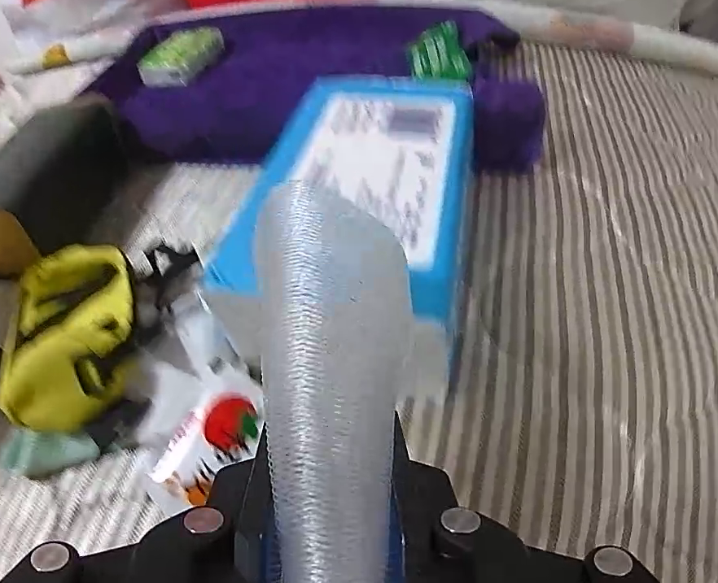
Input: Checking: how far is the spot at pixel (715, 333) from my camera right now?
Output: 0.209 meters
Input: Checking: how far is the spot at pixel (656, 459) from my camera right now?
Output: 0.174 meters
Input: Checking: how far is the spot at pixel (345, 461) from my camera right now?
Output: 0.087 meters
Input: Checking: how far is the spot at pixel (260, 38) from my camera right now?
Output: 0.436 meters
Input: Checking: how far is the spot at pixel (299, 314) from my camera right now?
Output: 0.094 meters
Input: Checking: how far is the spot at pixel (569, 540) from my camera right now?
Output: 0.160 meters
